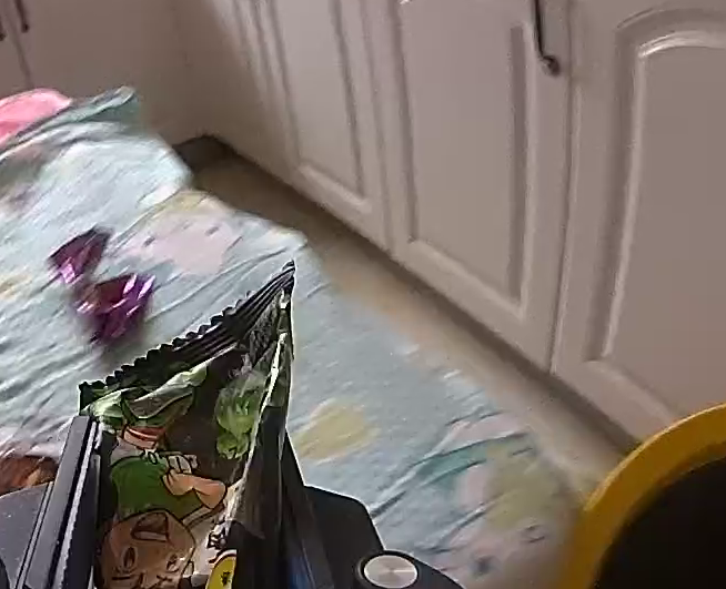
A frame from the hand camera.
the spot at <225, 230> depth (from camera): 41.6 centimeters.
the spot at <241, 194> distance from the spot at <315, 108>: 46.0 centimeters.
depth reading for the spot at <315, 108>: 125.6 centimeters.
depth to the spot at <241, 194>: 164.9 centimeters.
the spot at <329, 304> depth: 35.6 centimeters.
the spot at <256, 324> depth (from camera): 12.2 centimeters.
